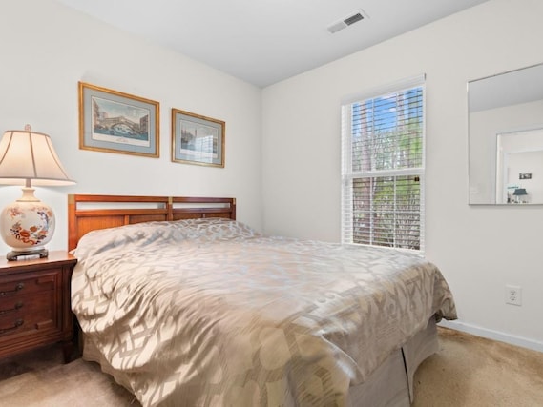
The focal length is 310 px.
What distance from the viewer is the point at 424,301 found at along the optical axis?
1.58m

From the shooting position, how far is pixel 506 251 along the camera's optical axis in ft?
6.91

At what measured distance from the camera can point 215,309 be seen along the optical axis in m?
1.03

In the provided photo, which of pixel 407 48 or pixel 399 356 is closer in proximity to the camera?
pixel 399 356

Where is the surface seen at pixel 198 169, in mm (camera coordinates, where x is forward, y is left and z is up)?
(3152, 748, 352)

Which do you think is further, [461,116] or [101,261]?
[461,116]

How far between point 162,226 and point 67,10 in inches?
68.3

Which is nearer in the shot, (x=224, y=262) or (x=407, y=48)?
(x=224, y=262)

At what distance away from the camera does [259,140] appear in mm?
3786

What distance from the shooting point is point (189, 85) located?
3064 millimetres

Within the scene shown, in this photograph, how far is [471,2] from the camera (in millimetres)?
2165

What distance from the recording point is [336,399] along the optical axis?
2.63 feet

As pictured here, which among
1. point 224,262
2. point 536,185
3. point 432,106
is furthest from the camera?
point 432,106

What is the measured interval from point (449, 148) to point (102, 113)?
2760 millimetres

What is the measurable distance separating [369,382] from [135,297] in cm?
105

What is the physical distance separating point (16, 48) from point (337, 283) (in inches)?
100

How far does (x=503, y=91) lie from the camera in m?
2.10

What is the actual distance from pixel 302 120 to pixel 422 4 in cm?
150

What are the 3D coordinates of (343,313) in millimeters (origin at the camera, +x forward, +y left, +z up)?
(1047, -248, -379)

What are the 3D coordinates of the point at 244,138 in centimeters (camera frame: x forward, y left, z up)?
(361, 31, 77)

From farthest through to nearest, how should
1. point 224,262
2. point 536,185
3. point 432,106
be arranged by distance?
1. point 432,106
2. point 536,185
3. point 224,262

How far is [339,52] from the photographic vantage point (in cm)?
291

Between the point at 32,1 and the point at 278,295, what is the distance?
262cm
